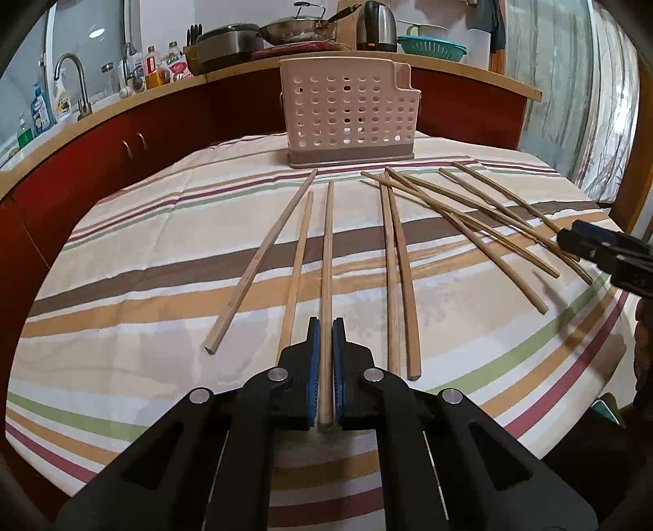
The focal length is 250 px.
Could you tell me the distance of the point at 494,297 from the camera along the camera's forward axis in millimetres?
156

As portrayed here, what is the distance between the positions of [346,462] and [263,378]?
2.68 inches

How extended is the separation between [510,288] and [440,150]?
30.2cm

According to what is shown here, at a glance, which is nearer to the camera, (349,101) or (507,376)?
(507,376)

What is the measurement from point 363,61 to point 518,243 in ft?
0.87

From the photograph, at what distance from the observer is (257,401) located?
61 millimetres

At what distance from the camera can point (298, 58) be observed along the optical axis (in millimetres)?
212

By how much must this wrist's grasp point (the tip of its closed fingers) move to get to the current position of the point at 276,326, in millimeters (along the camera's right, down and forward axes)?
(-31, 4, 19)

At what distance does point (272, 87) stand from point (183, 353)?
0.85m

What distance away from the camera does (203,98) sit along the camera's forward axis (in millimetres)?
712

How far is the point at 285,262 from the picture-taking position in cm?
18.9

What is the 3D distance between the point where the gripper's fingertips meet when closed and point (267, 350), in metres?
0.04

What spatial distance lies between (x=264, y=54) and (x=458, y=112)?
71.0 cm

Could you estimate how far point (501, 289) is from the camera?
16.0cm

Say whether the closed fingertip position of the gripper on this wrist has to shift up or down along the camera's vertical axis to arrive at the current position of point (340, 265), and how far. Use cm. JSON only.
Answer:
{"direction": "up", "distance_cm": 3.4}

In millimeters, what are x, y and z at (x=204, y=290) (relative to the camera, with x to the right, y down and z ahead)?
(-91, 20, 170)

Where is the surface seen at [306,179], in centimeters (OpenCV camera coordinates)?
(-2.5, -10.2, 29.0)

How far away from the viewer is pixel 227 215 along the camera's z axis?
0.24 m

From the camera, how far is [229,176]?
311mm

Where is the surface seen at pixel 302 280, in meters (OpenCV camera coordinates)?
(-0.017, 0.011, 0.175)

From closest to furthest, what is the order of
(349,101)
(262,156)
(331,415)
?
(331,415)
(349,101)
(262,156)

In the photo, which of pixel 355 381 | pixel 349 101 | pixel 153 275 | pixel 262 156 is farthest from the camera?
pixel 262 156

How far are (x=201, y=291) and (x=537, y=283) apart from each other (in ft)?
0.90

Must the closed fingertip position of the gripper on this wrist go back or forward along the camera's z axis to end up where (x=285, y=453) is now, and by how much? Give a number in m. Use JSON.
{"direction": "back", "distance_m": 0.036}

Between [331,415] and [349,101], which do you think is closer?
[331,415]

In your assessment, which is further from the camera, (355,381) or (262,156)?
(262,156)

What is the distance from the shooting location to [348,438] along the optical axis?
0.10 metres
